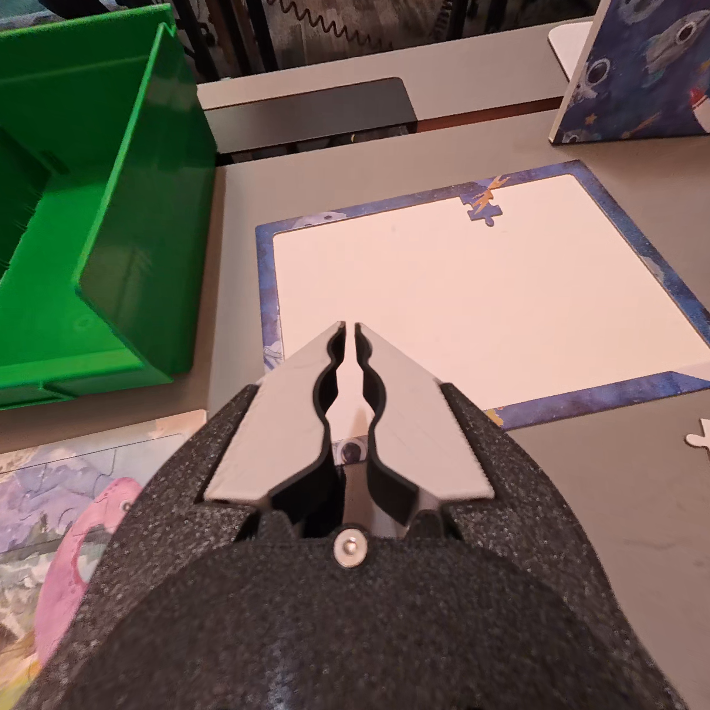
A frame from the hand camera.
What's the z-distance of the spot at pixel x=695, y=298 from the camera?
20.5 cm
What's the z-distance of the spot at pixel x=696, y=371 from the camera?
18.5 cm
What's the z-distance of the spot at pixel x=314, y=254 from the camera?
25.1 cm
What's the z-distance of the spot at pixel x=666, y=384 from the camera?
18.3 cm
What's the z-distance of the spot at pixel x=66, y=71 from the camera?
26.0 cm
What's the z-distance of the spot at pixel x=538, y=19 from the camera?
164.9 cm
